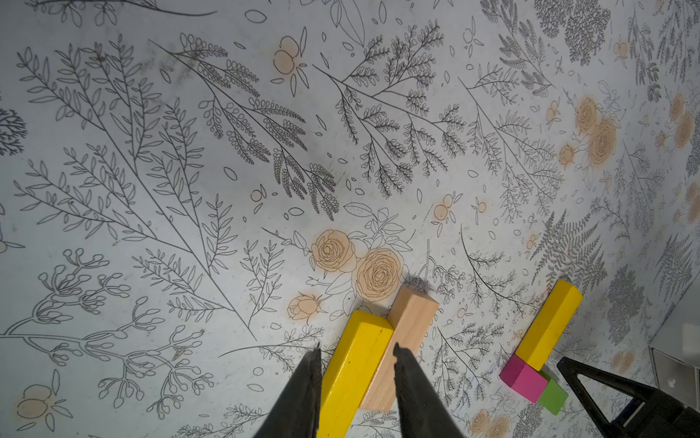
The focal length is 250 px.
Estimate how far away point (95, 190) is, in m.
0.11
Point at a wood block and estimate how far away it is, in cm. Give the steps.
Position in the image: (411, 318)
Edge pixels: (367, 410), (421, 293)
Span in pixels = √((421 - 367)² + (410 - 293)²) = 129 px
Actual span ≈ 9.3 cm
Distance = focal length × actual span / span in pixels = 250 × 9.3 / 129 = 18.0 cm
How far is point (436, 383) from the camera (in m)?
0.23
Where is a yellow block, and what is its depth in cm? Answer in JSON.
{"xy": [352, 366], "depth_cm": 17.1}
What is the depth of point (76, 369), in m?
0.12
